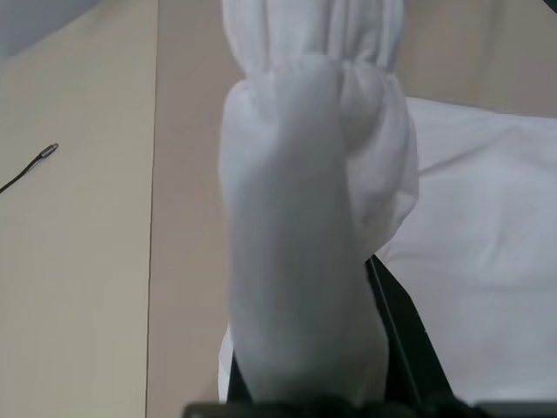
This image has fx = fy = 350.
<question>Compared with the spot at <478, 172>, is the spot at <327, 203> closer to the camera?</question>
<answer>yes</answer>
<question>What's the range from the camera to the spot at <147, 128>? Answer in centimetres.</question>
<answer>42.0 cm</answer>
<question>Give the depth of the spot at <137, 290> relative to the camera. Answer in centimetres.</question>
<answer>32.0 cm</answer>
